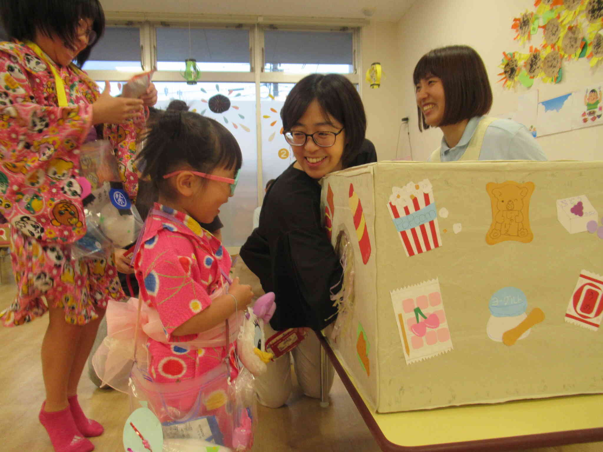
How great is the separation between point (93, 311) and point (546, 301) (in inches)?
40.9

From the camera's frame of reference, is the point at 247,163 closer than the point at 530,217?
No

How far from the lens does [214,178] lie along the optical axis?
31.6 inches

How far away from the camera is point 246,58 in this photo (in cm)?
461

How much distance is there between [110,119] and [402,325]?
795 millimetres

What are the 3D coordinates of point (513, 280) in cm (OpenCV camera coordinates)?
(33, 8, 60)

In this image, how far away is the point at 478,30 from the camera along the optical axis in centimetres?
302

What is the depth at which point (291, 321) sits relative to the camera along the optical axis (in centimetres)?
101

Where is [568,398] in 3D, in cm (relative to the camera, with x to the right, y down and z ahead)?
(43, 28, 63)

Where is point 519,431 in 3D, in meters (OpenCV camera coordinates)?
(0.30, 0.29, 0.54)

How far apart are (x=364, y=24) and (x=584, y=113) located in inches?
125

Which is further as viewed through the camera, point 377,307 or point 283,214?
point 283,214

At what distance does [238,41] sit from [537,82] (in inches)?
132

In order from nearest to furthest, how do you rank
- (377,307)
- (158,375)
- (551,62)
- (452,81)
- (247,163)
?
(377,307) → (158,375) → (452,81) → (551,62) → (247,163)

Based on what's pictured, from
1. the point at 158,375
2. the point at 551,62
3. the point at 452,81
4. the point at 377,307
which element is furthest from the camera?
the point at 551,62

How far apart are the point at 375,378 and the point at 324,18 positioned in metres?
4.69

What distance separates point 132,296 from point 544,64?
100 inches

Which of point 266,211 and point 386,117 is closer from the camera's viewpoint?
point 266,211

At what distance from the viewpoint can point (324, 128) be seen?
990 mm

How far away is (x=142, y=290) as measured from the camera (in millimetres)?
740

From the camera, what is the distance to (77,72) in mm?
1029

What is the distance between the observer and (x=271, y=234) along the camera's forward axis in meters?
1.00

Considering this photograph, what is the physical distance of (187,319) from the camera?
691 millimetres
